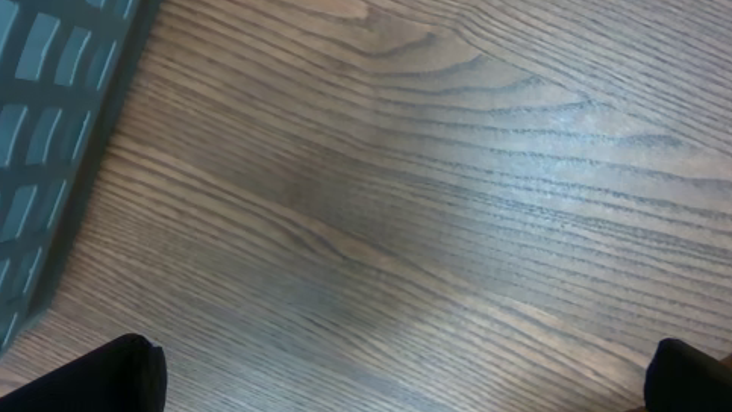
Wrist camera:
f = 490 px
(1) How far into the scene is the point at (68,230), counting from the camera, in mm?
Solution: 292 millimeters or so.
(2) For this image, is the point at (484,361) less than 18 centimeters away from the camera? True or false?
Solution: false
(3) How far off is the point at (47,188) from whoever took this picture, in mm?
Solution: Maybe 236 millimeters.
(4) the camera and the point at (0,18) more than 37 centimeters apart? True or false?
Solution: false
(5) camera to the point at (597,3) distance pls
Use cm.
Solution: About 25.7 centimeters from the camera.
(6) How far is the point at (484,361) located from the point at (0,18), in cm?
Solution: Somewhere around 26.9 centimeters.
